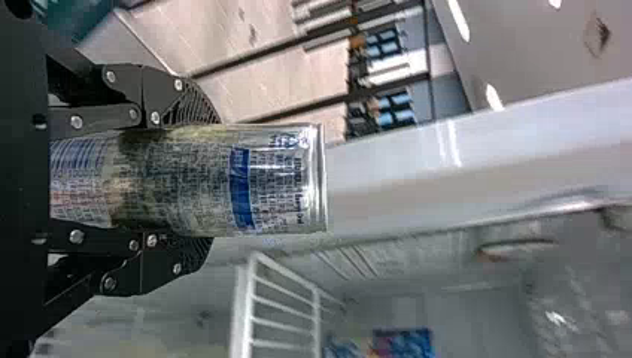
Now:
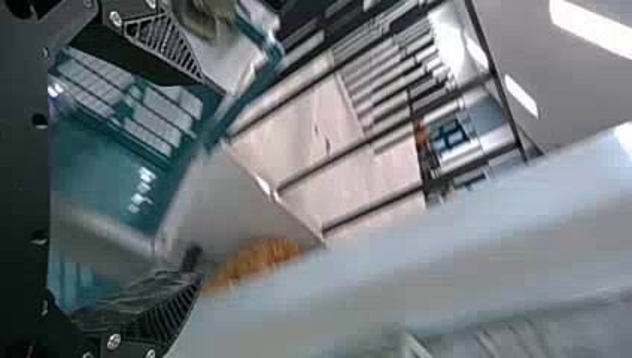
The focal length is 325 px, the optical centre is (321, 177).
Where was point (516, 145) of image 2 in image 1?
[428, 75]
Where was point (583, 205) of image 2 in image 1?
[387, 177]
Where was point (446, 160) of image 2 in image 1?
[374, 70]
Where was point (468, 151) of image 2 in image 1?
[396, 66]
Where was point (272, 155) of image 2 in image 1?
[185, 36]
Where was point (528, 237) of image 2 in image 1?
[347, 194]
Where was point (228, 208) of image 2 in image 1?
hidden
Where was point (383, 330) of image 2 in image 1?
[242, 242]
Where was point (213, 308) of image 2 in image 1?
hidden
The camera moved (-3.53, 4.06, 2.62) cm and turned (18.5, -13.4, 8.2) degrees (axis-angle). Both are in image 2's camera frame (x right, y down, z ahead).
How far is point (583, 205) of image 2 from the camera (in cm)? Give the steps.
In image 1: (387, 177)
Lens distortion: small
With the camera's turn undone = (387, 177) rotated by (-18.5, 13.4, -8.2) degrees = (485, 273)
Disparity in x = 485 - 583 = -98 px
Pixels from centre = 485 - 321 = 164 px
Depth = (focal length * move right - pixels from centre * move ahead) / disparity = (325 * (-3.53) - 164 * 2.62) / (-98) = (-1147.25 - 429.68) / (-98) = -1576.93 / (-98) = 16.1 cm
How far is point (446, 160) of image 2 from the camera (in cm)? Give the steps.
In image 1: (374, 70)
Lens distortion: small
With the camera's turn undone = (374, 70) rotated by (-18.5, 13.4, -8.2) degrees = (443, 164)
Disparity in y = 164 - 160 = 4 px, too small to triangulate
Depth: about 512.3 cm
